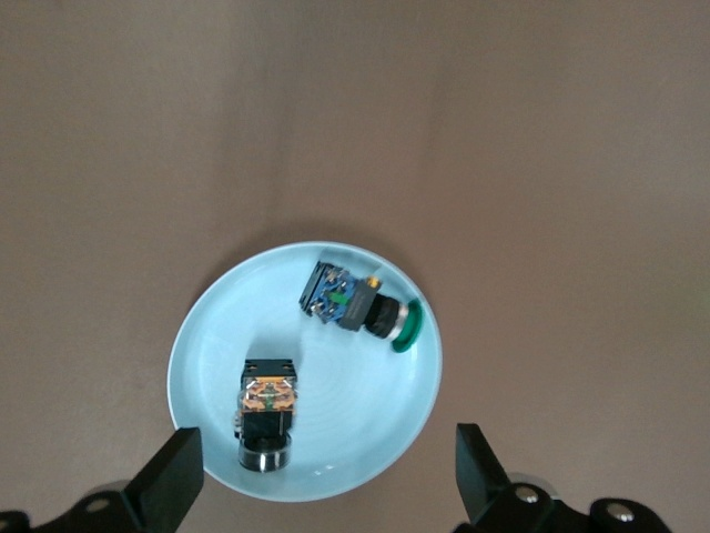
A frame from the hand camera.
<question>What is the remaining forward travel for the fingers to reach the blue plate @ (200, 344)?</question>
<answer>The blue plate @ (200, 344) is 11.9 cm ahead.</answer>
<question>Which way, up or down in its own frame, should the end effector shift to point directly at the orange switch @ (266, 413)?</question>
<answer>Shift down.</answer>
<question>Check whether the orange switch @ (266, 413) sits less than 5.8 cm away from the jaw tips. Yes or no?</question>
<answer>no</answer>
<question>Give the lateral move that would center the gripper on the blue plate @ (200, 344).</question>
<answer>Something like 9.4 cm to the left.</answer>
